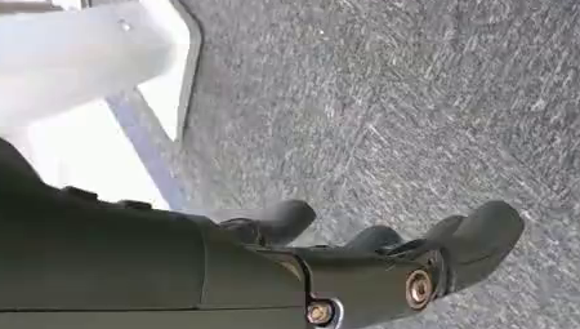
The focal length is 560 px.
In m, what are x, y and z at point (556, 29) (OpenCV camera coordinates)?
(0.279, -0.143, 0.554)

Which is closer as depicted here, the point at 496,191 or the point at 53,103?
the point at 496,191

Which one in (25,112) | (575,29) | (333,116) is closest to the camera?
(575,29)

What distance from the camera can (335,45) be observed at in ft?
2.778

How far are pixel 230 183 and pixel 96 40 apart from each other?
0.392 metres

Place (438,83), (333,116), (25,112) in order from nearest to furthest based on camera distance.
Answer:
(438,83) < (333,116) < (25,112)

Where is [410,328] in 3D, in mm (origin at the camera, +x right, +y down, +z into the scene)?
(182, 247, 821)

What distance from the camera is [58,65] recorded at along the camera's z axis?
3.658ft

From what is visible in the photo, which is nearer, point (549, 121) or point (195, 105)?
point (549, 121)

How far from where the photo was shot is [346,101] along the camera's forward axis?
849 mm

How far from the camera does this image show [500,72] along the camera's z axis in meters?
0.618

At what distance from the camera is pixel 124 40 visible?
1207mm

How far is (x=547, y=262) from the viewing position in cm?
60.9

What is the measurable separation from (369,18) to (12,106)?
27.47 inches

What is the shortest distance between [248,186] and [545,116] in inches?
26.22

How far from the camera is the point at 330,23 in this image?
0.845 metres

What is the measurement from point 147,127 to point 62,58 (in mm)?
372

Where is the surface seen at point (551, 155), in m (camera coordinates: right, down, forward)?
(0.288, -0.010, 0.583)

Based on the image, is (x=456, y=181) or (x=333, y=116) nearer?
(x=456, y=181)

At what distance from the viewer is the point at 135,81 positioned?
1.244 meters

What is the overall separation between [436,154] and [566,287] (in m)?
0.232

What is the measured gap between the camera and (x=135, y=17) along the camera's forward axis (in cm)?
128.7

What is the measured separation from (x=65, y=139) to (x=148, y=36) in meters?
0.917
